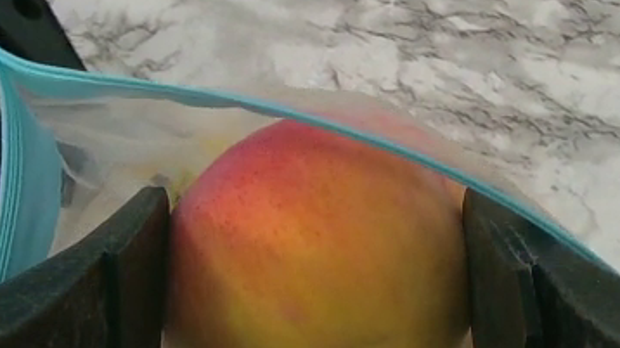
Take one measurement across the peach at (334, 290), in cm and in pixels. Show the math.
Physical span ≈ 5.5 cm
Opposite edges: (170, 290), (466, 290)
Span in pixels = 466 - 170 = 296 px
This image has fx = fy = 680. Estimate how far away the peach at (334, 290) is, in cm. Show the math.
Depth = focal length * physical span / span in pixels = 680 * 5.5 / 296 = 12.6 cm
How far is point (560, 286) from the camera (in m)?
0.09
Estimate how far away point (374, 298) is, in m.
0.12
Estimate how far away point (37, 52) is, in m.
0.22
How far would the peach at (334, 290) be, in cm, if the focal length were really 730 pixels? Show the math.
Depth = focal length * physical span / span in pixels = 730 * 5.5 / 296 = 13.6 cm
